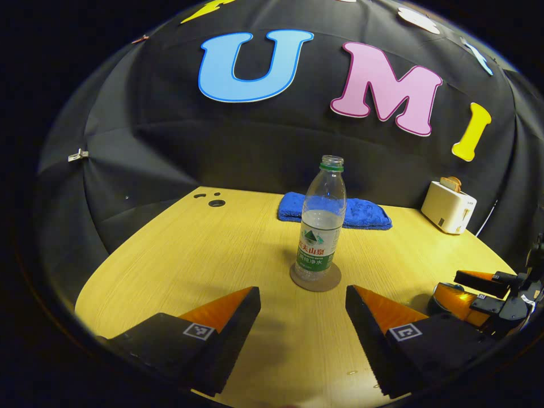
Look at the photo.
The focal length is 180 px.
the counter at (180, 255) camera distance (inches) = 13.1
the surface at (253, 99) or the surface at (256, 143) farther away = surface at (256, 143)
depth at the surface at (258, 216) (inches) = 19.6
Euclidean distance the counter at (180, 255) to the surface at (253, 99) (inches) = 18.1
